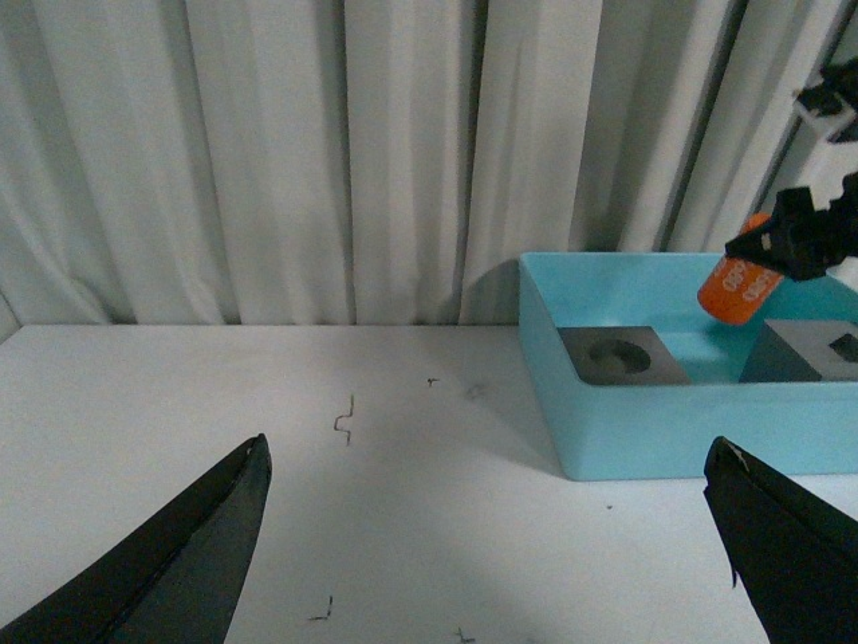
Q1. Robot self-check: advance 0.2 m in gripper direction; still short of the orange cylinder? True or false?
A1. true

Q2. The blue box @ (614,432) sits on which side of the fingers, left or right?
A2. right

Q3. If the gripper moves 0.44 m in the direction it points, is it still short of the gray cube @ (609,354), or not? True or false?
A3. false

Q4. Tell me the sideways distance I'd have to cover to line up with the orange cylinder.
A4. 0.246 m to the right

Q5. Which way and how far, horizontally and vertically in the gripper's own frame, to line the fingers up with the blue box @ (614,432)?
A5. 0.131 m to the right and 0.196 m down

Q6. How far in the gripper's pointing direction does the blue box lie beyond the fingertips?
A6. around 0.229 m

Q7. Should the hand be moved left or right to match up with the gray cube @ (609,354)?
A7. right

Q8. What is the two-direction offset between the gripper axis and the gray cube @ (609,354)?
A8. 0.146 m to the right and 0.177 m down

